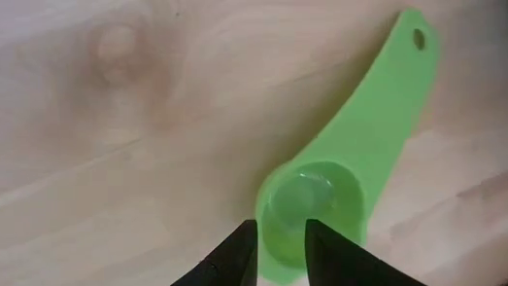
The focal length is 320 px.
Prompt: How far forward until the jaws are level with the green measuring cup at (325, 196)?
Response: 4.4 centimetres

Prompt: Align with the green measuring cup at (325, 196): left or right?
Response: right

